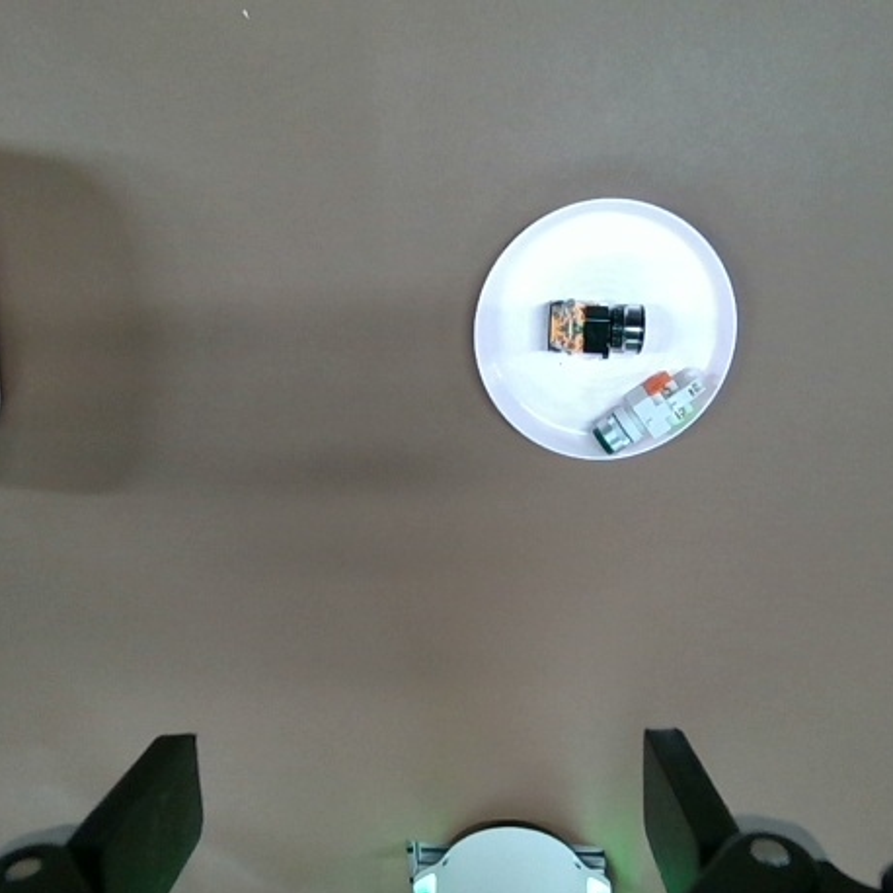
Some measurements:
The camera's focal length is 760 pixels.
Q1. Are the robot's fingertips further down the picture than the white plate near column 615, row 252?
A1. yes

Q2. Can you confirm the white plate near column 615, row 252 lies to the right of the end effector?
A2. yes

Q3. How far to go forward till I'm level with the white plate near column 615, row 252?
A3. approximately 382 mm

